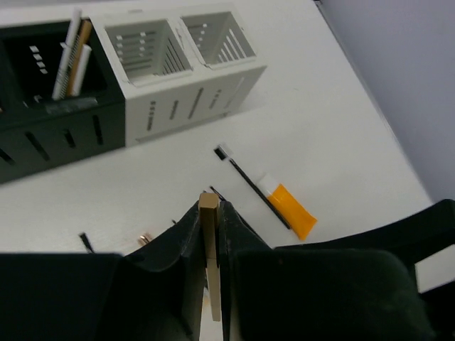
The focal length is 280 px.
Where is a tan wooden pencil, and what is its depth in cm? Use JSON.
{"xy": [208, 237], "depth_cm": 13.0}
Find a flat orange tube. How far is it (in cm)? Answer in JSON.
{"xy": [293, 212], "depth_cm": 43.7}
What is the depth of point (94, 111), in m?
0.277
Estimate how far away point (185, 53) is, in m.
0.322
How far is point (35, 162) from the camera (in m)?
0.318
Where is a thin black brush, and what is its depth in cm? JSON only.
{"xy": [260, 194], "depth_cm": 43.9}
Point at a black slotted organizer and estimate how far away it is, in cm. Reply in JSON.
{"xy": [50, 135], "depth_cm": 28.0}
